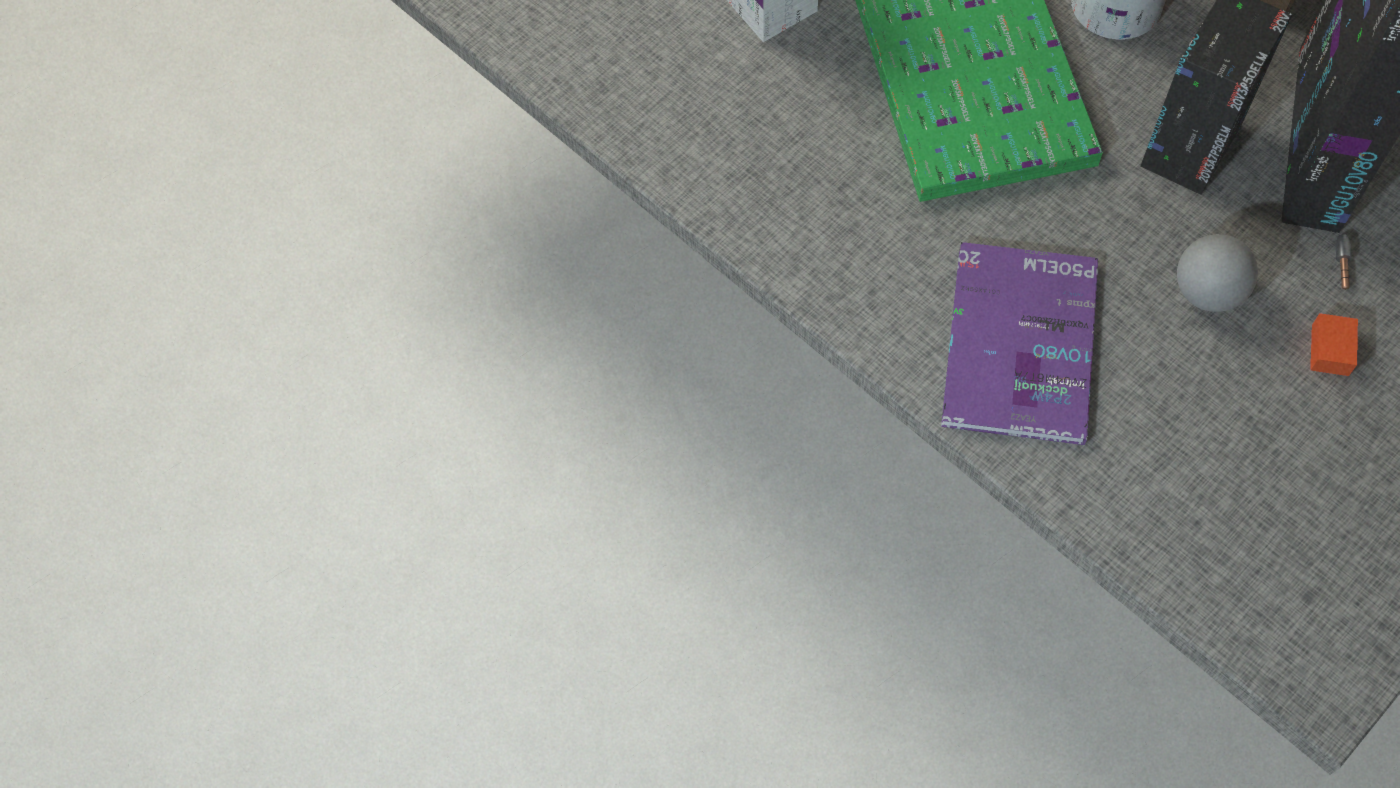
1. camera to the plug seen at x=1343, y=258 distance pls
~1.43 meters
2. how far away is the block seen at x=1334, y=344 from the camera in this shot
~1.38 meters
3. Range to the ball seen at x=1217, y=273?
~1.37 meters
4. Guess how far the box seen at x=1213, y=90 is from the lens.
~1.35 meters
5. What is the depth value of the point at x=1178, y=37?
~1.55 meters
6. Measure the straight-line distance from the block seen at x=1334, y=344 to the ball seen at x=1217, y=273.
~0.12 meters
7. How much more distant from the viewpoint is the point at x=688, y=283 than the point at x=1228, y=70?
~0.86 meters
